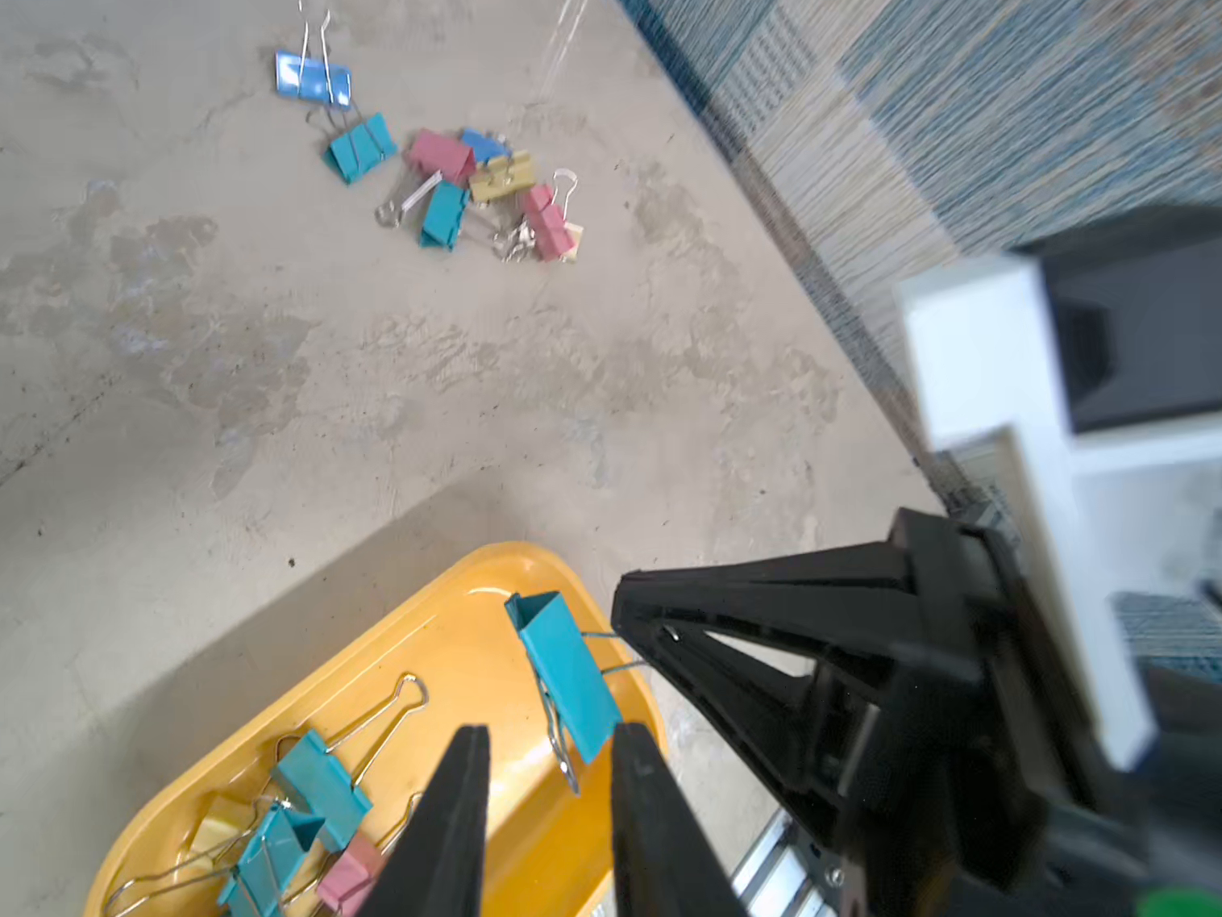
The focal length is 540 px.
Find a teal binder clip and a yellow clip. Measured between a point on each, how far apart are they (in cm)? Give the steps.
Teal binder clip: pixel (449, 200), depth ≈ 40.9 cm
Yellow clip: pixel (503, 177), depth ≈ 41.5 cm
Gap across the image ≈ 4.5 cm
Depth gap = 41.5 − 40.9 = 0.6 cm
Total distance = √(gap across the image² + depth gap²) = √(4.5² + 0.6²) = 4.5 cm
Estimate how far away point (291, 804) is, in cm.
27.4
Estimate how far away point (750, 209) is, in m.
0.580
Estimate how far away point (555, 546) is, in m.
0.379
